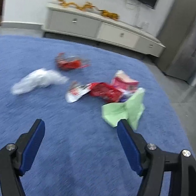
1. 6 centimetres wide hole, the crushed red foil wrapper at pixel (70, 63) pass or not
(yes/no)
yes
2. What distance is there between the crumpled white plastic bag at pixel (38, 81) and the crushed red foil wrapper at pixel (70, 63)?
The 3D distance between the crumpled white plastic bag at pixel (38, 81) and the crushed red foil wrapper at pixel (70, 63) comes to 8.8 centimetres.
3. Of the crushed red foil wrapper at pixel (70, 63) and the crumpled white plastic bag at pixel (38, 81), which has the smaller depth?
Between the crushed red foil wrapper at pixel (70, 63) and the crumpled white plastic bag at pixel (38, 81), the lens is nearest to the crumpled white plastic bag.
